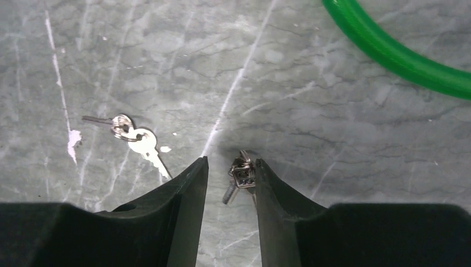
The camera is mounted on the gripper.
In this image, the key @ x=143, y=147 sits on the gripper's left.
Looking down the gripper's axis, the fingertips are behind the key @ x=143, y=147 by one inch.
